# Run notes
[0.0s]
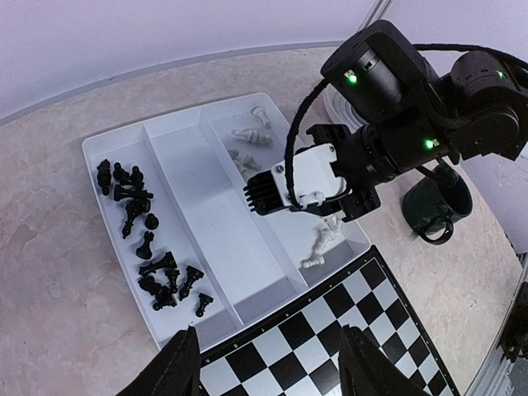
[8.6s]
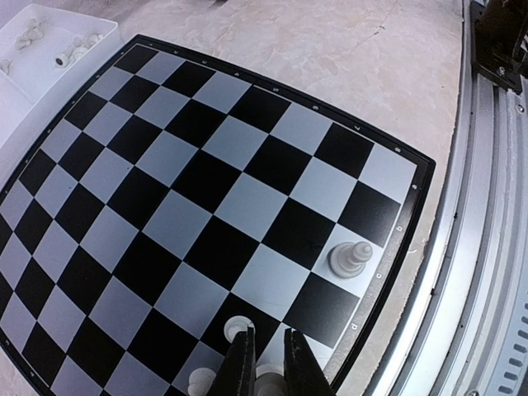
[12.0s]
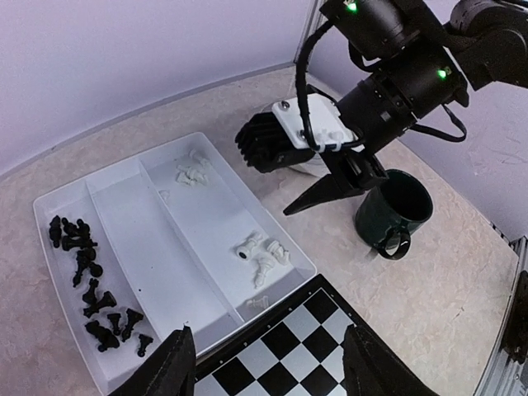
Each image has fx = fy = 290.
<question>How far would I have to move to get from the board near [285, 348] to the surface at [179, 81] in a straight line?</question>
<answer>50.8 centimetres.</answer>
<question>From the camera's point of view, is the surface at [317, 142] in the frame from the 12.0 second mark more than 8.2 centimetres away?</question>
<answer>Yes.</answer>
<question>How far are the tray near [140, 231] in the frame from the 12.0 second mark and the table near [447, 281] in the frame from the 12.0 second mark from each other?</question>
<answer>45.2 centimetres.</answer>
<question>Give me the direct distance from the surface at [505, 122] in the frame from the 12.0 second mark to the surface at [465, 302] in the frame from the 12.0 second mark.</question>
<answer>37.3 centimetres.</answer>
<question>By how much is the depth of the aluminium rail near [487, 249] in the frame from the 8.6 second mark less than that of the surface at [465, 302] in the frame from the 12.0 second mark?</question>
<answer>19.5 centimetres.</answer>
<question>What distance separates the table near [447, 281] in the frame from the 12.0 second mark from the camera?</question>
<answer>38.5 centimetres.</answer>
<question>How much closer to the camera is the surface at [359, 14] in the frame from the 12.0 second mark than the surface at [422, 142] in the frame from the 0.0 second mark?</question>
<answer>2.9 centimetres.</answer>
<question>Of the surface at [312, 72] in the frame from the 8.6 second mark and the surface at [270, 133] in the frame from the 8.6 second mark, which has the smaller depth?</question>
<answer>The surface at [270, 133] in the frame from the 8.6 second mark.</answer>
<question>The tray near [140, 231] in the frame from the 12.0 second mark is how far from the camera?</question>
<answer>34.3 centimetres.</answer>
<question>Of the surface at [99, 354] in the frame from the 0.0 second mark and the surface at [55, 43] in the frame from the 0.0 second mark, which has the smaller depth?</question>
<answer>The surface at [99, 354] in the frame from the 0.0 second mark.</answer>
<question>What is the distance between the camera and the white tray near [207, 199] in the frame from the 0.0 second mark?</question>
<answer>34.3 centimetres.</answer>
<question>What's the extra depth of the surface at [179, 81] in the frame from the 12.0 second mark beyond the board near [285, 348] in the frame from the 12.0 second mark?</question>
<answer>26.1 centimetres.</answer>
